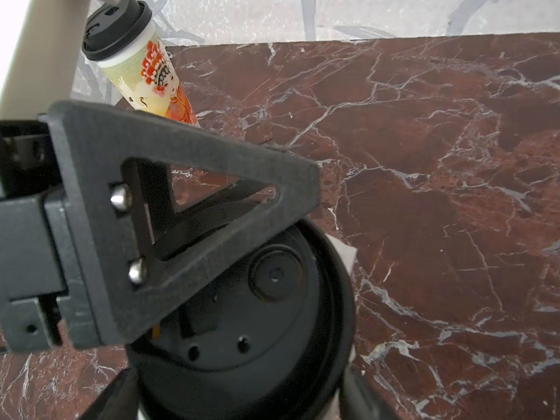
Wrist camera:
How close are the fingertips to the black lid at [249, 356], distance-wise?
Around 0.8 cm to the black lid at [249, 356].
